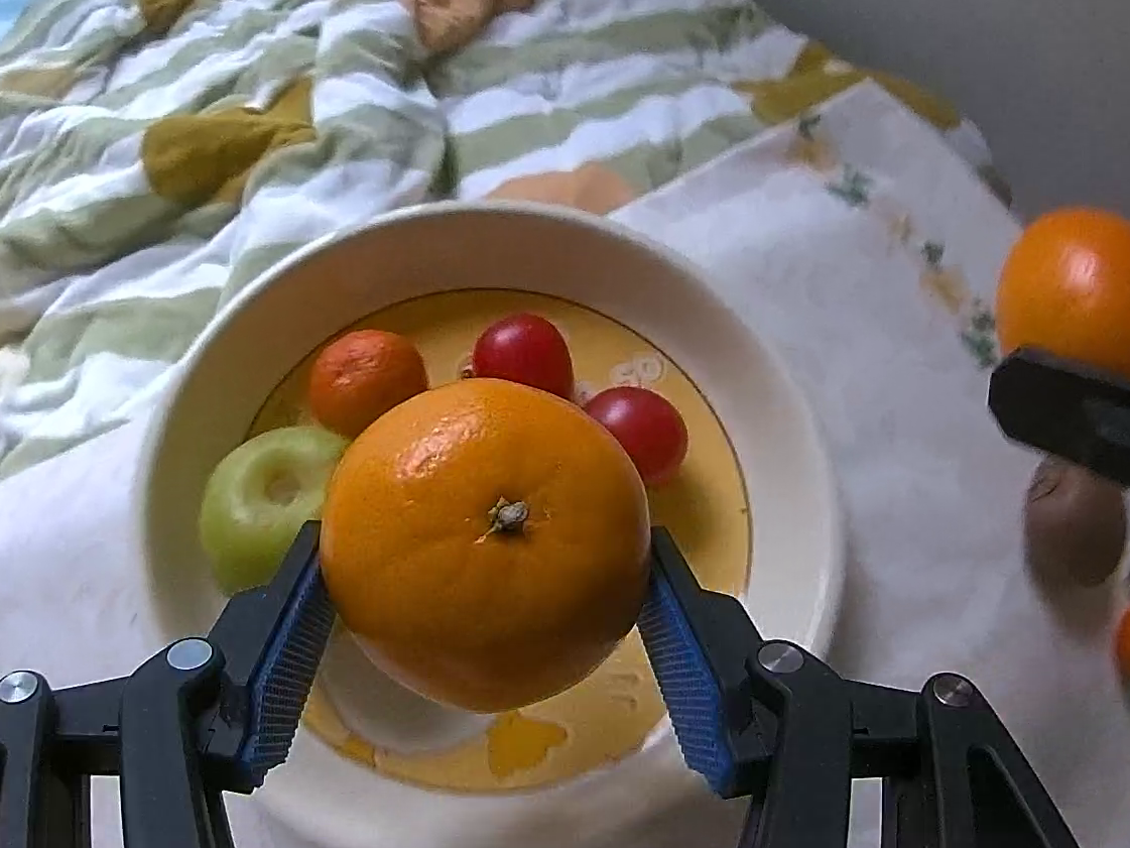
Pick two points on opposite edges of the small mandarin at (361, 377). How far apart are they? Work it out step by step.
Actual size ≈ 3.6 cm
Endpoints: (308, 414), (412, 342)
Size in the image = √((412 - 308)² + (414 - 342)²) = 126 px
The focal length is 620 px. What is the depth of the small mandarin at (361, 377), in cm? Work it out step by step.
Distance = focal length · actual size / size in the image = 620 · 3.6 / 126 = 17.7 cm
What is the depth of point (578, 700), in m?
0.154
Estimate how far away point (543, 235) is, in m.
0.204
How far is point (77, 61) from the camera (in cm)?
61.5
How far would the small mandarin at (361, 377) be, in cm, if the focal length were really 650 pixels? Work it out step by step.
Distance = focal length · actual size / size in the image = 650 · 3.6 / 126 = 18.6 cm
